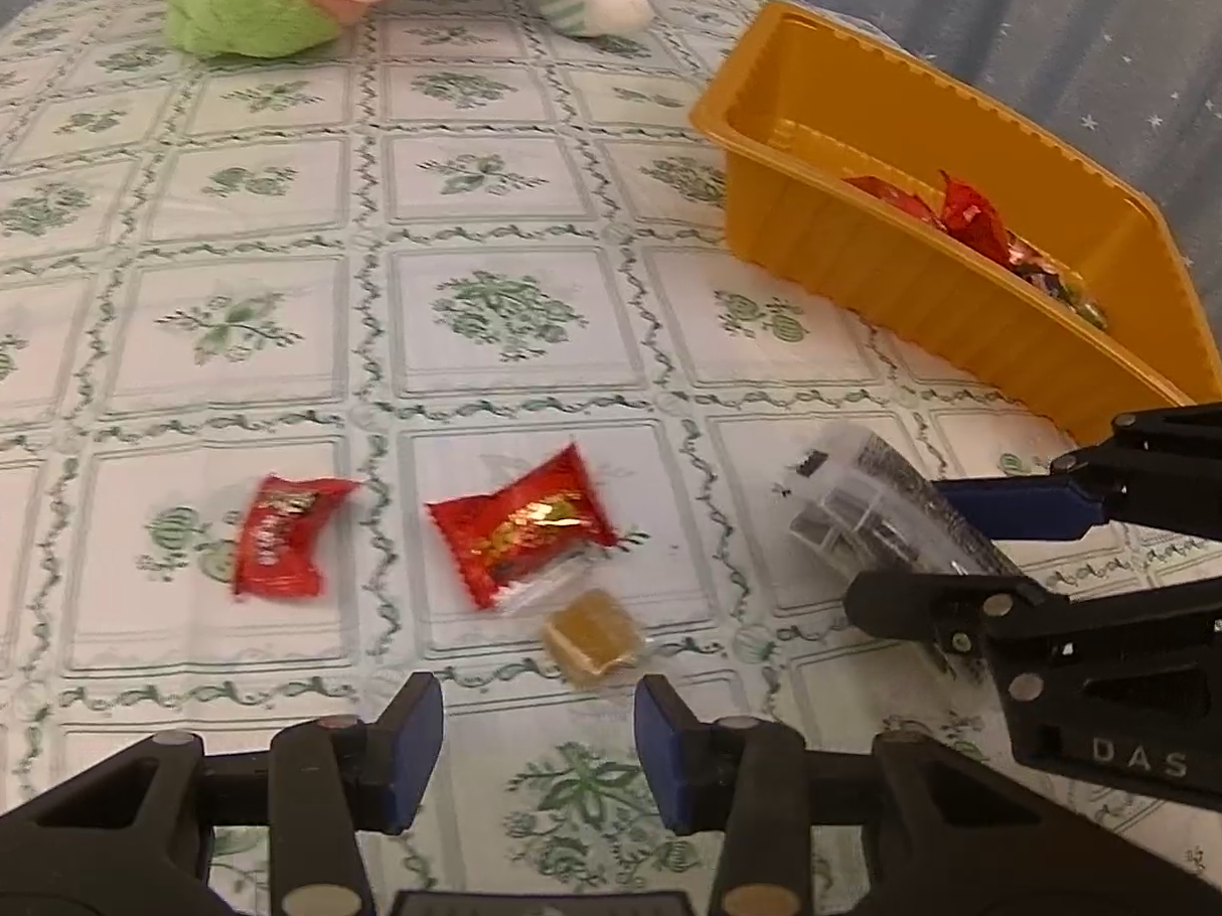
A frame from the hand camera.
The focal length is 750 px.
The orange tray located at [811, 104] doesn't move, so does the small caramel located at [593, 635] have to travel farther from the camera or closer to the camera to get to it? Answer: farther
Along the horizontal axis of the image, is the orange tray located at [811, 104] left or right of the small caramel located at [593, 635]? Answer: right
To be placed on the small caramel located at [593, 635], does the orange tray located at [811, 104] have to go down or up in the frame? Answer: down
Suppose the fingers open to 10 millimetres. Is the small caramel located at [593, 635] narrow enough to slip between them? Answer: no
